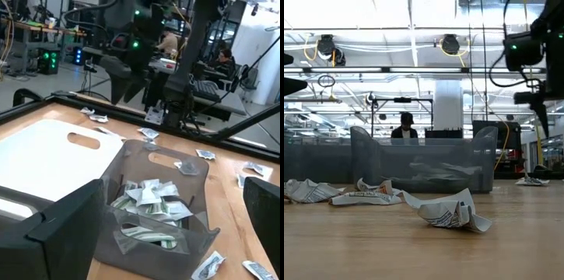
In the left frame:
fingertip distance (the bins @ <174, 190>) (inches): 11.1
